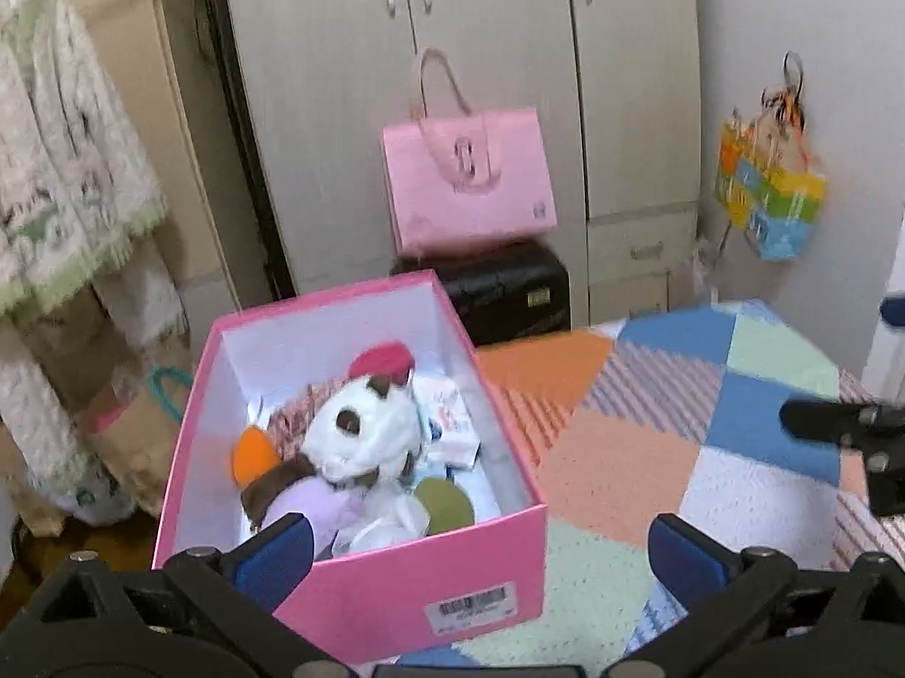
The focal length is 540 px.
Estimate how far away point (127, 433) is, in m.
0.93
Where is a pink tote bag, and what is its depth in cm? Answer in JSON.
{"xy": [470, 184], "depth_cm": 99.7}
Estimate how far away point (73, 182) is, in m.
0.72
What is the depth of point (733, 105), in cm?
104.1
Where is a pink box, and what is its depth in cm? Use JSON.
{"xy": [362, 607], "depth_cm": 25.7}
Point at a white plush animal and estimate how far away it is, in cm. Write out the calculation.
Location: (362, 438)
Opposite edges: (301, 449), (418, 416)
Span in pixels = sqrt((418 - 301)**2 + (449 - 416)**2) = 122 px
Physical span ~ 8.7 cm
Depth = focal length * physical span / span in pixels = 540 * 8.7 / 122 = 38.5 cm
